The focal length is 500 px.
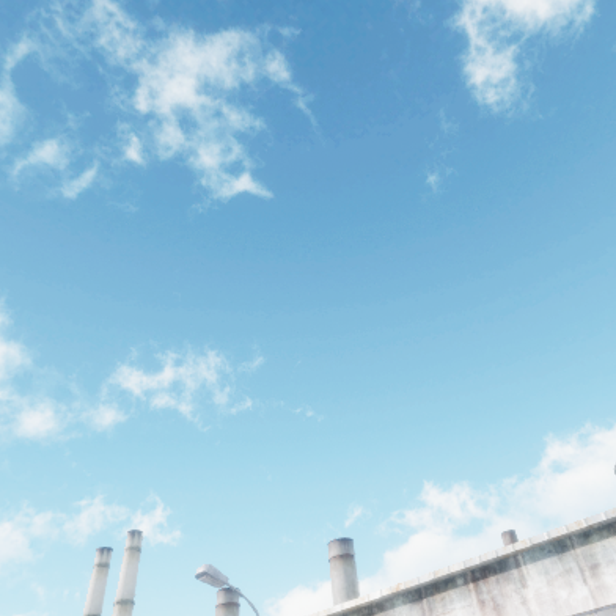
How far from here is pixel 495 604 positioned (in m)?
14.0

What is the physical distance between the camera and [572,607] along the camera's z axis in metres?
12.6

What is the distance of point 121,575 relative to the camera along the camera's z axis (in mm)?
63838

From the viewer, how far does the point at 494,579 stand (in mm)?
14427

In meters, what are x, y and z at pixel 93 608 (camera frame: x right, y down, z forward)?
(-26.62, 38.71, 65.48)

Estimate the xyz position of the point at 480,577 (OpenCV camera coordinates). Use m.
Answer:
(5.43, 8.47, 14.74)

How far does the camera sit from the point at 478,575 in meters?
14.8

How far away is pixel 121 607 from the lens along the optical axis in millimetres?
61169

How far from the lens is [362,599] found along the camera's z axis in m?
16.7

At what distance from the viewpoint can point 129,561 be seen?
213 feet

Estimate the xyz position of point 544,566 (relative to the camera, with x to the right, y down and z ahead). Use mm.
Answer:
(6959, 7613, 13621)

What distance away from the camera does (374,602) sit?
1680 centimetres
